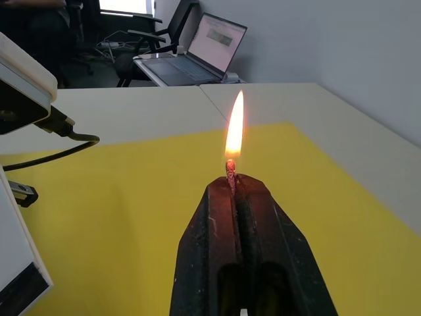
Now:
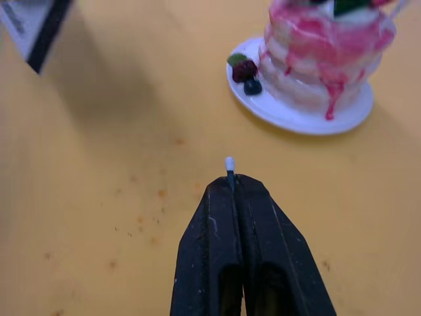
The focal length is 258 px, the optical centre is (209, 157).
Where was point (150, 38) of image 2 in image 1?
[101, 299]
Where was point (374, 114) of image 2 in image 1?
out of view
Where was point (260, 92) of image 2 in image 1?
out of view
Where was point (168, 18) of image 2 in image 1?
[130, 258]
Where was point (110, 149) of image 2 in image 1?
out of view
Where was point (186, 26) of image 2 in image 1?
[148, 272]
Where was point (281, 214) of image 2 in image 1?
on the gripper
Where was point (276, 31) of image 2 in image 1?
out of view
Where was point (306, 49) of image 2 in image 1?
out of view
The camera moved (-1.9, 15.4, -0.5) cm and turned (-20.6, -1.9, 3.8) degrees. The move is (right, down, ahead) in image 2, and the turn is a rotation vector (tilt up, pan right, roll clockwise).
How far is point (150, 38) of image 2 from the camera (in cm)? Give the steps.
Same point in image 1: (101, 299)
Lens distortion: small
Without the rotation = (101, 299) rotated by (20.6, 1.9, -3.8) degrees = (128, 199)
Shift in y = 199 - 38 = 161 px
Pixels from centre = 199 - 157 = 42 px
Depth = (focal length · move down - pixels from centre · move ahead) / shift = (258 · 15.4 - 42 · (-0.5)) / 161 = (3973.2 - (-21)) / 161 = 3994.2 / 161 = 24.8 cm
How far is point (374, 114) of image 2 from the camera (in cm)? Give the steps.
Same point in image 1: out of view, so can't triangulate
Depth by eye ≈ 20.9 cm
